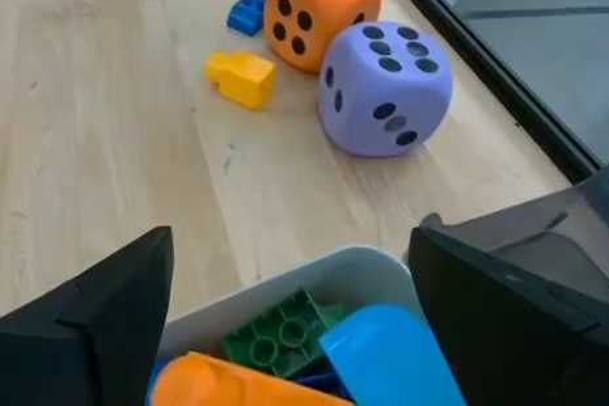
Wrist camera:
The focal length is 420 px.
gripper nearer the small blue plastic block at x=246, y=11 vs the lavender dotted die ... The lavender dotted die
